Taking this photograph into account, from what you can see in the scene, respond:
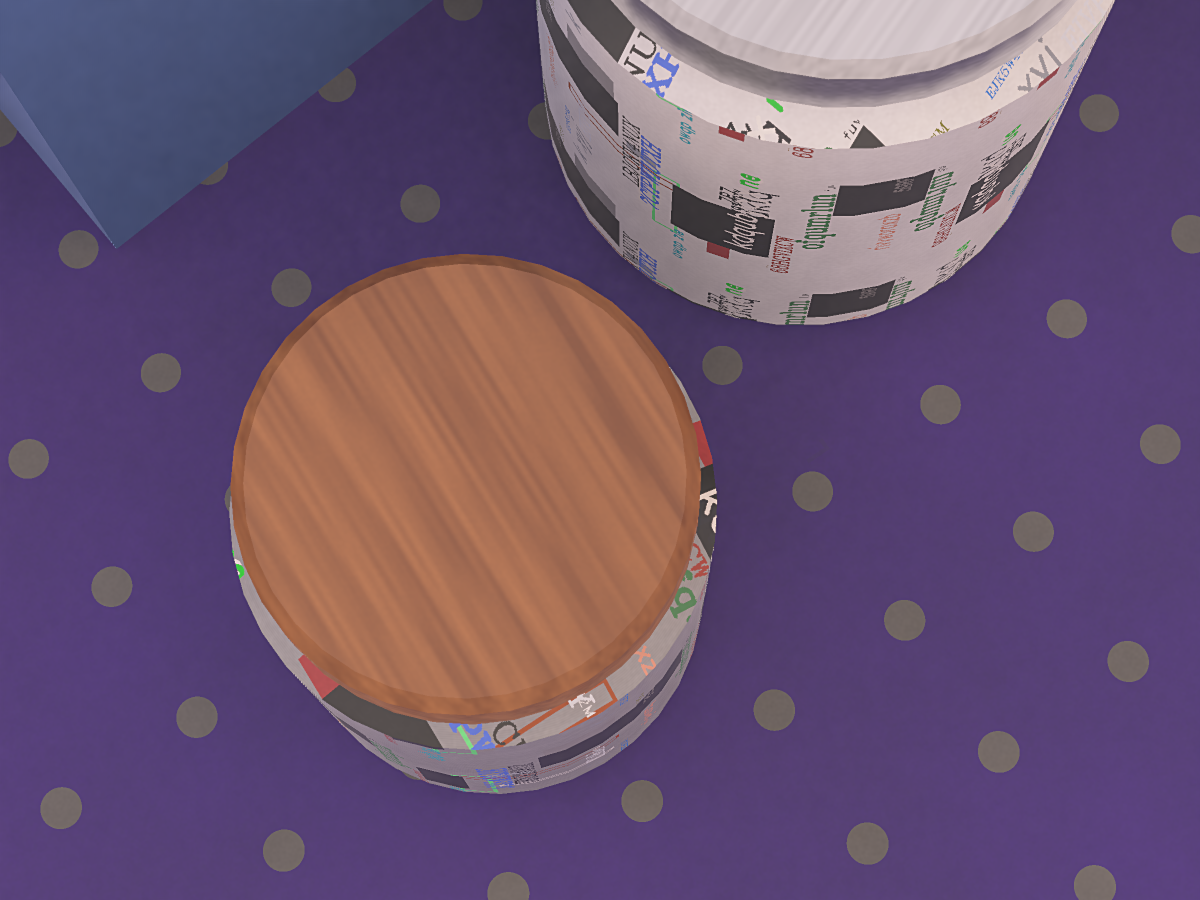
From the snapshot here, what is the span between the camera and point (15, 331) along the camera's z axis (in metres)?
0.47

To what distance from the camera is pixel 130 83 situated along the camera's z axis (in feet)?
1.37

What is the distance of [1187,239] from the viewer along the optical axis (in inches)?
18.43

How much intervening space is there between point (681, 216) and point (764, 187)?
31 mm

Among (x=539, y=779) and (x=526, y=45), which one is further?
(x=526, y=45)

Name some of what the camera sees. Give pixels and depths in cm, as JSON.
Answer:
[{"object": "jar", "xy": [476, 520], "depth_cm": 35.9}]

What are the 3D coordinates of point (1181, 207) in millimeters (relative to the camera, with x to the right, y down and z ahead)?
(102, -43, 469)

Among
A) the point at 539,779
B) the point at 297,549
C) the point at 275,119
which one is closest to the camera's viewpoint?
the point at 297,549

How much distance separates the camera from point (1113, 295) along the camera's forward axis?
18.35 inches

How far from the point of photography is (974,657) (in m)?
0.45

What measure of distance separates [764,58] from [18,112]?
135 millimetres

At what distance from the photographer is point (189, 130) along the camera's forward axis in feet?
1.47

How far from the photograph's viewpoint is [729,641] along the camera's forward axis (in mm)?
454

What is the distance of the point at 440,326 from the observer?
36.5 centimetres

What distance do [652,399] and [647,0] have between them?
0.05 m

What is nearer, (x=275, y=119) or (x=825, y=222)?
(x=825, y=222)

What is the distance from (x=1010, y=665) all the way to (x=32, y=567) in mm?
168

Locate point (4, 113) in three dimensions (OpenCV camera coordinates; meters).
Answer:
(-0.105, -0.059, 0.472)
